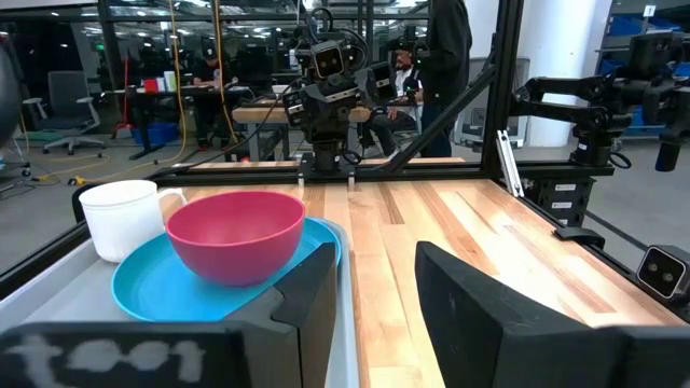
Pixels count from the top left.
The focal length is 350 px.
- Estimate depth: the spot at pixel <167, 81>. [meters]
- 3.931 meters
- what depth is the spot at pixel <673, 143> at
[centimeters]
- 63.4 centimeters
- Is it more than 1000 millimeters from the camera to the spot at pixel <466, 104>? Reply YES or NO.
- NO
